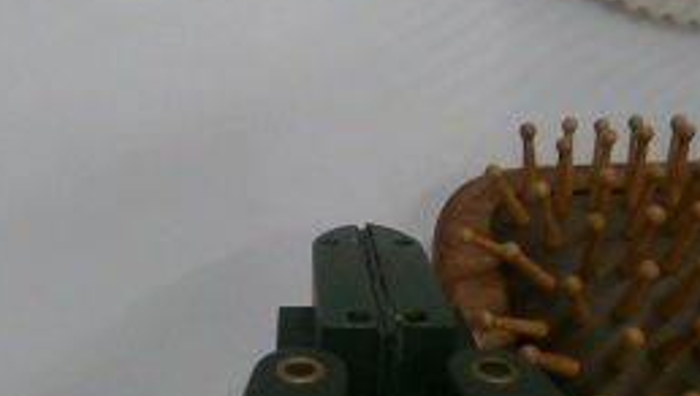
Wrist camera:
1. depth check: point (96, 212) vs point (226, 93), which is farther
point (226, 93)
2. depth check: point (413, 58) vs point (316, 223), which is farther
point (413, 58)
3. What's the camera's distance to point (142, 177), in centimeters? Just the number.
14.8
